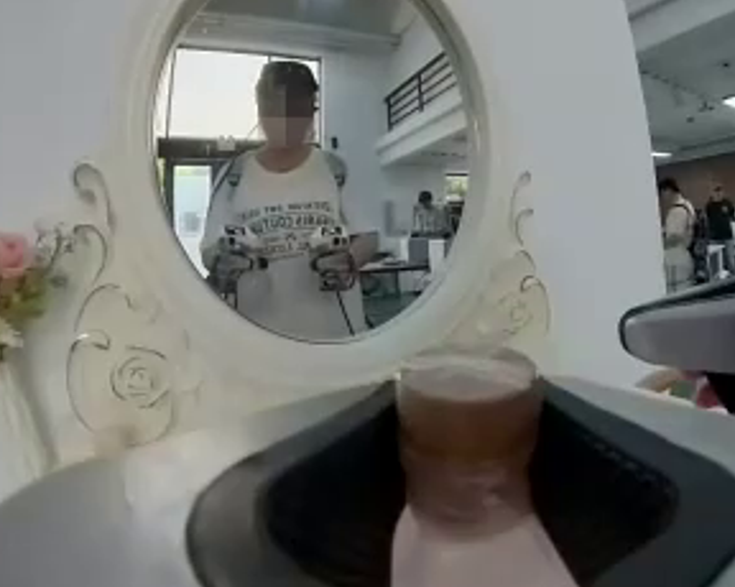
Operator: Would the point at (514, 59) be farther from the viewpoint than the point at (243, 294)?
a: Yes
b: No
Robot: a
Operator: What's the camera's distance to the point at (345, 327)?
a: 13.7 centimeters
b: 27.5 centimeters
c: 110.4 centimeters
d: 55.0 centimeters
Robot: d
Operator: What is the distance between the camera and the point at (131, 26)?
a: 18.8 centimeters
b: 38.4 centimeters
Robot: b
Operator: please estimate depth for the point at (506, 248)
a: 60.9 centimeters
b: 27.8 centimeters
Robot: a
Operator: Determine whether the point at (524, 57) is positioned farther from the camera than the point at (225, 251).
a: No
b: Yes
Robot: b
